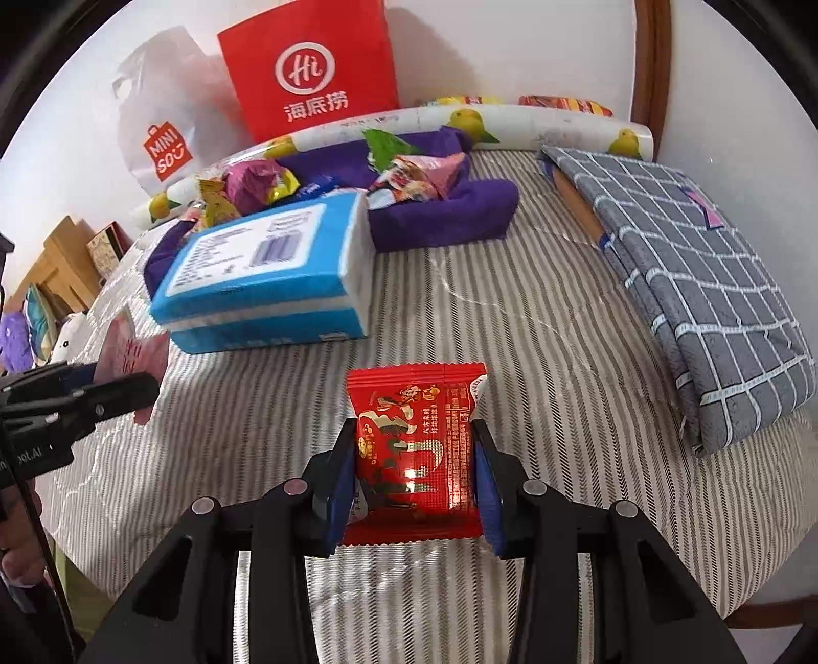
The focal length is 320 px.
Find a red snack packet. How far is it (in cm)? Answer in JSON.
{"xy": [415, 448], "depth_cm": 9.8}
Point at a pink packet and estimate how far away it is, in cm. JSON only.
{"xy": [152, 353], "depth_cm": 12.1}
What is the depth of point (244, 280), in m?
0.154
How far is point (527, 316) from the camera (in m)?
0.192
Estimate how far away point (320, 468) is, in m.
0.085
